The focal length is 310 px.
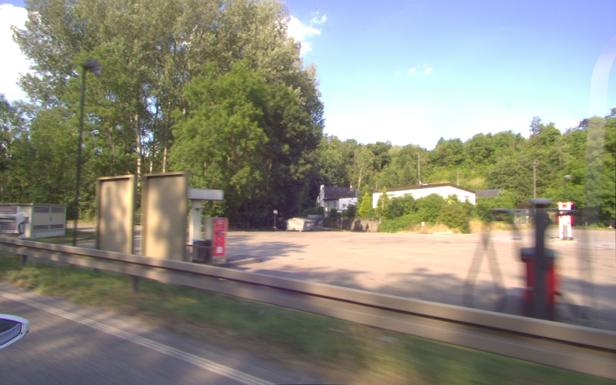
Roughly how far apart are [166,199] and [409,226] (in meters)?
40.4

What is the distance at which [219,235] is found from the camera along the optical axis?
10274 millimetres

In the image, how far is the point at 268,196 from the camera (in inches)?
1330

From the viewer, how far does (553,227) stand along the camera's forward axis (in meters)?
4.91

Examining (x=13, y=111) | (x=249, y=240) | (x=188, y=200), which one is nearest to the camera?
(x=188, y=200)

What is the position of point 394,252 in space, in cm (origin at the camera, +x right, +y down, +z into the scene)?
(437, 262, 1600)

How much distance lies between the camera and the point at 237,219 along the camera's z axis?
102ft

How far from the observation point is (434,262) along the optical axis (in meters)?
12.7

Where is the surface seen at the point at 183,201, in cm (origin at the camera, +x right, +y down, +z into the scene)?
(-239, 6, 605)

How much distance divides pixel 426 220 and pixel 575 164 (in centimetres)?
2976

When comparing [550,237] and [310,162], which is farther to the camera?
[310,162]

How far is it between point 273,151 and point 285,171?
7.65 feet

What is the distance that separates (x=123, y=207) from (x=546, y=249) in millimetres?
8097

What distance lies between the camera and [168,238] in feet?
20.6

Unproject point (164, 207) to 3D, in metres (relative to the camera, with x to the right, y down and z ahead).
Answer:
(-2.92, 0.18, 6.38)

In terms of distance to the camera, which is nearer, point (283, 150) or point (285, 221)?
point (283, 150)

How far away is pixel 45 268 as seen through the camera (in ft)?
22.0

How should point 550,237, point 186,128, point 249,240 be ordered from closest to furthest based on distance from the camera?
1. point 550,237
2. point 249,240
3. point 186,128

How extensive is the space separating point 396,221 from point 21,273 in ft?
143

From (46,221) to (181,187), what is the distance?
16.4 metres

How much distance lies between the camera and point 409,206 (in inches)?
1878

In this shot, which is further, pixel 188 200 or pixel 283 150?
pixel 283 150

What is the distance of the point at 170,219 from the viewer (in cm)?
628
